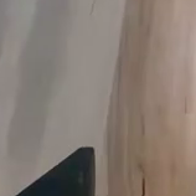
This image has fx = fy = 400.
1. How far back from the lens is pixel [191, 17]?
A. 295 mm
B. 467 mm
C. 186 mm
C
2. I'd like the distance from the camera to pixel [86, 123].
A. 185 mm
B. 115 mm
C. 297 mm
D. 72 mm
A
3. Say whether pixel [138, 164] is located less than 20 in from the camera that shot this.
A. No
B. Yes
B
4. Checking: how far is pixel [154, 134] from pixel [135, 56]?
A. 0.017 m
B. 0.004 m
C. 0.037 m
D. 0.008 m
C
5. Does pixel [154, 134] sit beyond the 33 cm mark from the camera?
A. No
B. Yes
A
